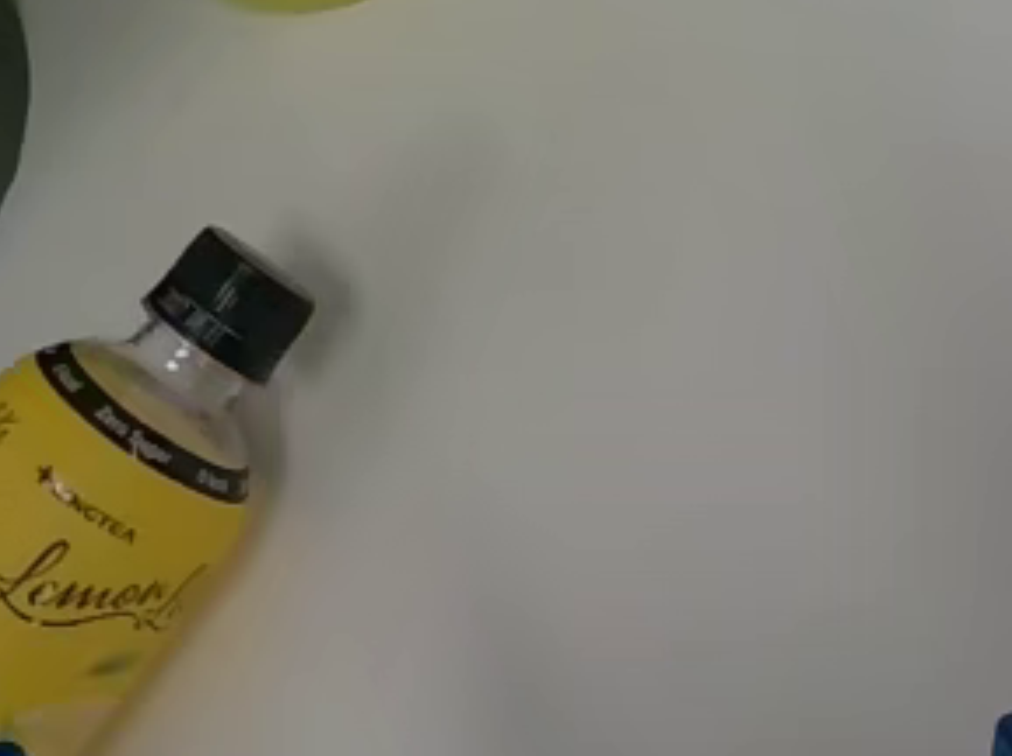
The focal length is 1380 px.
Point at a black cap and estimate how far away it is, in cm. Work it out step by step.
Position in the image: (211, 292)
Opposite edges: (176, 262), (288, 346)
Size in pixels = √((288 − 176)² + (346 − 262)²) = 140 px
Actual size ≈ 2.9 cm
Distance from the camera = focal length × actual size / size in pixels = 1380 × 2.9 / 140 = 28.6 cm
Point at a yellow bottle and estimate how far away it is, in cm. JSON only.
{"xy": [71, 526], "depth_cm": 27.1}
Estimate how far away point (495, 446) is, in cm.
29.2
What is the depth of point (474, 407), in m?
0.297
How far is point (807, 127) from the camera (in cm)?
27.9
